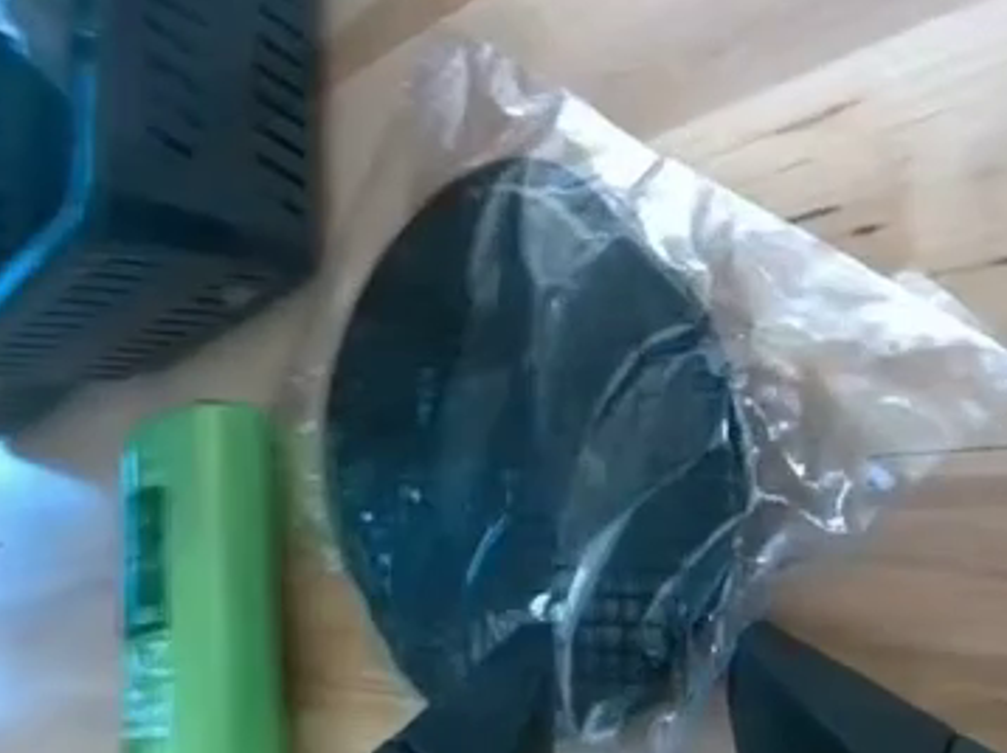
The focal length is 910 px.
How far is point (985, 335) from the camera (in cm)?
10.3
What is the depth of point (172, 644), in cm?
17.3
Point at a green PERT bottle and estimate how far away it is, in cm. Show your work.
Location: (203, 726)
Opposite edges: (126, 627), (281, 626)
Size in the image = √((281 − 126)² + (627 − 626)²) = 155 px
Real size ≈ 3.0 cm
Depth = focal length × real size / size in the image = 910 × 3.0 / 155 = 17.6 cm
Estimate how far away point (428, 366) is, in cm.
14.5
